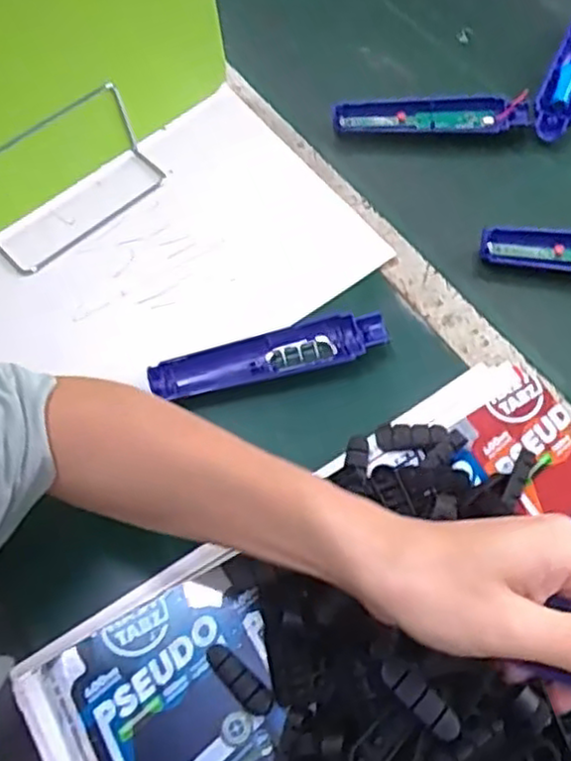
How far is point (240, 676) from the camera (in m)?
0.41
